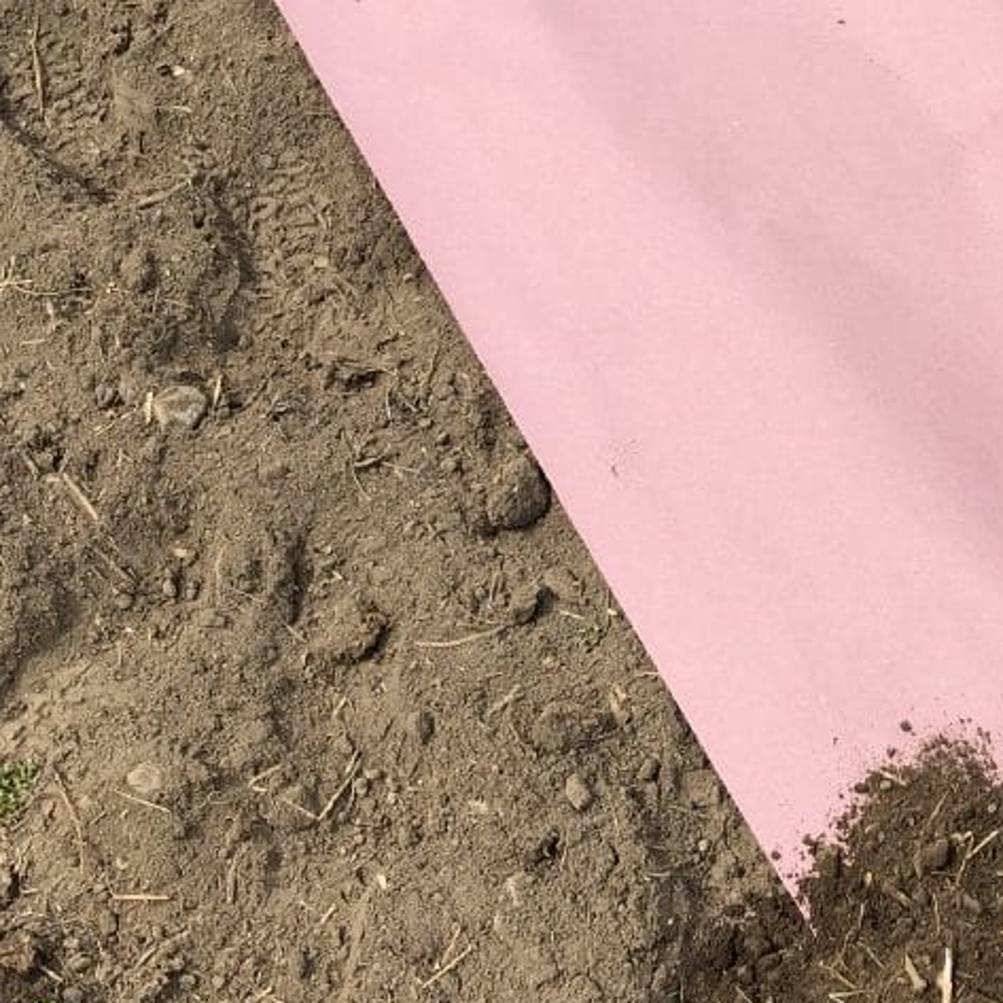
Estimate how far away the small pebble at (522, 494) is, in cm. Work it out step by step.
Edges: (519, 455), (519, 532)
Actual size ~ 10.7 cm
Size in the image = 532 - 455 = 77 px
Focal length ~ 1720 px
Depth = focal length * actual size / size in the image = 1720 * 10.7 / 77 = 239.0 cm
